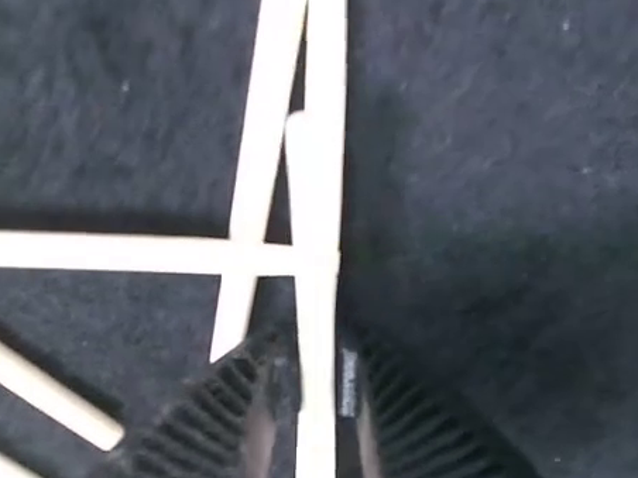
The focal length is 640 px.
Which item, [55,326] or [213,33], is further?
[55,326]

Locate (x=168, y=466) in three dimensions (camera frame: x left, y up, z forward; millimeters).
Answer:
(21, -33, 92)

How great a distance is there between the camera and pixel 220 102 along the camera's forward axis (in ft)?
0.313

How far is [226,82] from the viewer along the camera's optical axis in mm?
94

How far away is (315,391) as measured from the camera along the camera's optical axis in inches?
4.66

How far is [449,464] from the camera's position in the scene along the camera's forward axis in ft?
0.295

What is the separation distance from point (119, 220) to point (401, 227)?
0.046 meters

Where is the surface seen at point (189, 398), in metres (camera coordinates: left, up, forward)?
(0.021, -0.026, 0.103)

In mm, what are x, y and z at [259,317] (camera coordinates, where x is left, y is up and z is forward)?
(11, -14, 113)

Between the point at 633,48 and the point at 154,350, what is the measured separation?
92 mm

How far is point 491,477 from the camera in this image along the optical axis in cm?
8.8

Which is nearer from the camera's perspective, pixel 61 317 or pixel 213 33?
pixel 213 33

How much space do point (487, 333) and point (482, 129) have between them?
37mm

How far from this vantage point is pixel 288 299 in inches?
4.35

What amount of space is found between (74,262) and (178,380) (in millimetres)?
29

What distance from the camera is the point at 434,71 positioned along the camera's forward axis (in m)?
0.091

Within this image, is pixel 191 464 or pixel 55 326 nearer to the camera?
pixel 191 464

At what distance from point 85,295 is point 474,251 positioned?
0.220ft

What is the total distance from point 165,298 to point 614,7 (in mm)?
82

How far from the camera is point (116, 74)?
0.311 ft

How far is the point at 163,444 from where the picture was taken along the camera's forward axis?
3.76 inches
